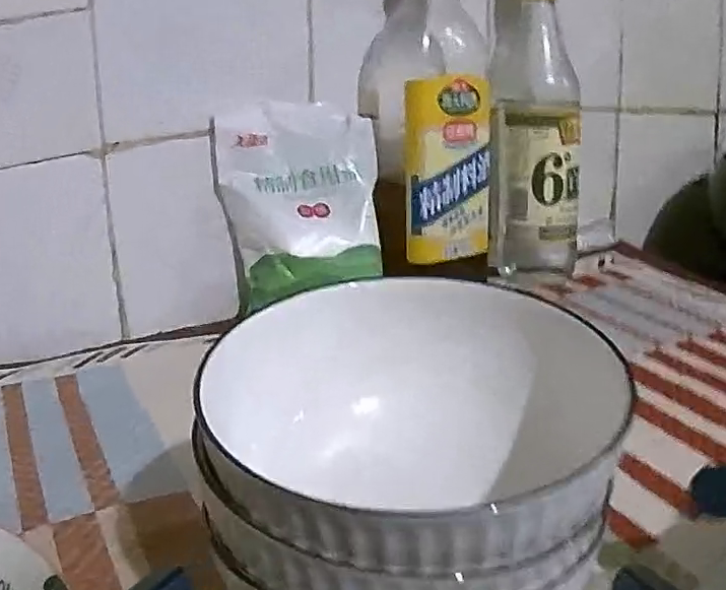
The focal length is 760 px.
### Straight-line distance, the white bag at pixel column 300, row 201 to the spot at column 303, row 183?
0.014 meters.

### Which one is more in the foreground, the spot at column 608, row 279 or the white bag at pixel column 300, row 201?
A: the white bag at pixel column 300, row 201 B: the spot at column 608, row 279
A

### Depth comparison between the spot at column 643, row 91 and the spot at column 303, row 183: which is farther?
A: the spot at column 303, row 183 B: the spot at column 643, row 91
B

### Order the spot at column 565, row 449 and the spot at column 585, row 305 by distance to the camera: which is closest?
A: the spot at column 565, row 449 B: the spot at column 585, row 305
A

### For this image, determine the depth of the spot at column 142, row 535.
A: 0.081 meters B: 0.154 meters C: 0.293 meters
C

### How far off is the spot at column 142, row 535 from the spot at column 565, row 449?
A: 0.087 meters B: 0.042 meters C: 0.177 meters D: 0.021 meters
C

